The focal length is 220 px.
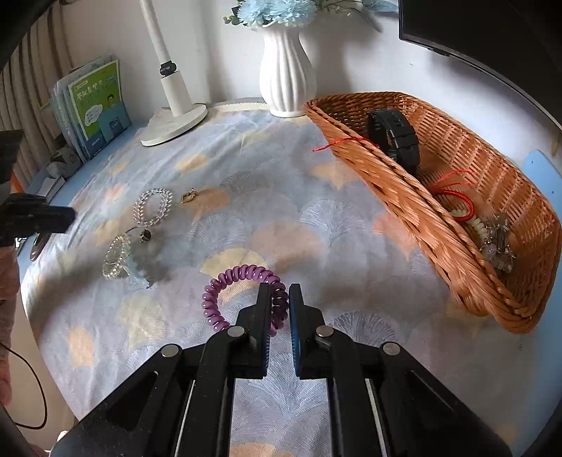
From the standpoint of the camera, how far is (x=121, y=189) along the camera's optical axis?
26.6 cm

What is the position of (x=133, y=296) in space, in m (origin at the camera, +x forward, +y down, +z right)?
(0.154, 0.055, -0.130)

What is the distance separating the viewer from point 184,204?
21.9cm

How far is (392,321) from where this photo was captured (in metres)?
0.122

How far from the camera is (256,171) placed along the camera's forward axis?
9.40 inches

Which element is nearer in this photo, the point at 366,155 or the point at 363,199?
the point at 366,155

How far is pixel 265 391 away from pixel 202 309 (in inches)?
2.88

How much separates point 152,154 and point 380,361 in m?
0.411

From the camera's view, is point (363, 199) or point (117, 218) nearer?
point (363, 199)

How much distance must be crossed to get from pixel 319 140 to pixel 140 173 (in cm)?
27.7

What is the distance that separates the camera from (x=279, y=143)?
27.2cm

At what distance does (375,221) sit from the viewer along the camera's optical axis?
0.175 meters

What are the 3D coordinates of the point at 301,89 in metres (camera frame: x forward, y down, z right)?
(0.275, -0.220, 0.033)

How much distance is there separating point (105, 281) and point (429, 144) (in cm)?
42.4

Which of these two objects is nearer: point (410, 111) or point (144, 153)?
point (410, 111)

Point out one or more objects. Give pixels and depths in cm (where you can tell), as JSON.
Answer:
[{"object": "cloth", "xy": [281, 211], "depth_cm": 19.5}, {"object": "red cord", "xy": [453, 197]}, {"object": "gold clasp", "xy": [190, 197], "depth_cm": 22.5}, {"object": "purple coil", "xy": [225, 285], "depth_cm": 13.7}, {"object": "basket", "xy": [386, 197], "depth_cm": 17.3}, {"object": "black watch", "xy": [397, 137], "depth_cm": 14.3}]

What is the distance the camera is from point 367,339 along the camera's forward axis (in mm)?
118

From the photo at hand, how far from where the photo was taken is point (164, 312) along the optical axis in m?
0.144
